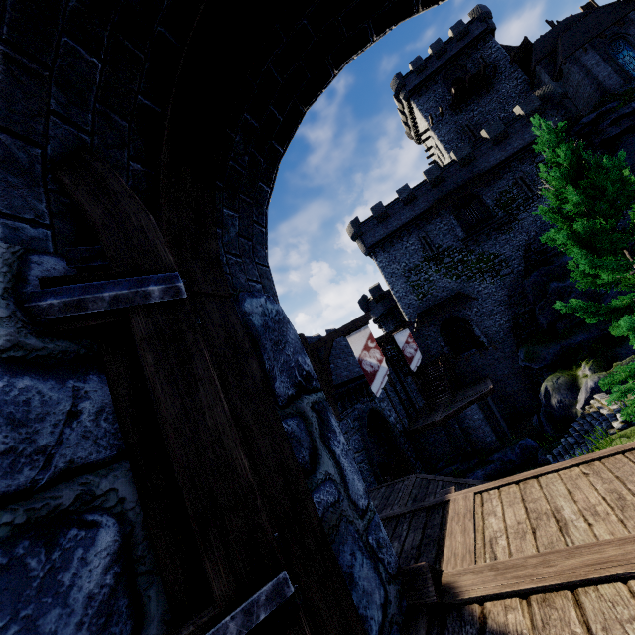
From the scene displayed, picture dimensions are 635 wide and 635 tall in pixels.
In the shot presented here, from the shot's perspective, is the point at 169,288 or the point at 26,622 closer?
the point at 26,622

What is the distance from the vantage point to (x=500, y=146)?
28531 millimetres

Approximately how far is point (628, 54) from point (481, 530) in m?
39.3

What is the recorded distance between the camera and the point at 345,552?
1.74 meters

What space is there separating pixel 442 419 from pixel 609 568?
20.3 meters

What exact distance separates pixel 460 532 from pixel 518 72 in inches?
1791

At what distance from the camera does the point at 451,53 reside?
3594 cm

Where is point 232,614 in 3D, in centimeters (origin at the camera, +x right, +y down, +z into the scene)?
(-25, 89, 95)

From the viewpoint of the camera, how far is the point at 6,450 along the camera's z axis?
833 mm

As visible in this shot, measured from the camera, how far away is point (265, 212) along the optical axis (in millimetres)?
2682

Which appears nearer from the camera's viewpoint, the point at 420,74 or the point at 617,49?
the point at 617,49

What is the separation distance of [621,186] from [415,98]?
39333mm

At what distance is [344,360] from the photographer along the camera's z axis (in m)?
17.5

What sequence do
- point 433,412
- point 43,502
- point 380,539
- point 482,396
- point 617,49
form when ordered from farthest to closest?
1. point 617,49
2. point 433,412
3. point 482,396
4. point 380,539
5. point 43,502

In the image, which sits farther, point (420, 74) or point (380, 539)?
point (420, 74)

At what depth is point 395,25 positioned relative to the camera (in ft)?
7.54

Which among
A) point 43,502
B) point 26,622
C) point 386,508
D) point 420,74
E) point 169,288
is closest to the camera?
point 26,622

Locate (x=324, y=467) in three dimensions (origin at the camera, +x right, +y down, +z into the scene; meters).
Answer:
(0.05, 0.93, 1.97)

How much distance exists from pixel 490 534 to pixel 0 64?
4765mm

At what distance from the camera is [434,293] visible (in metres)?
30.8

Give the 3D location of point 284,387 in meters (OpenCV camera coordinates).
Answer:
(-0.21, 0.45, 2.03)

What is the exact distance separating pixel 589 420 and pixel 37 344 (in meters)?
19.4

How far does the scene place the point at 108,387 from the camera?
1.13 m
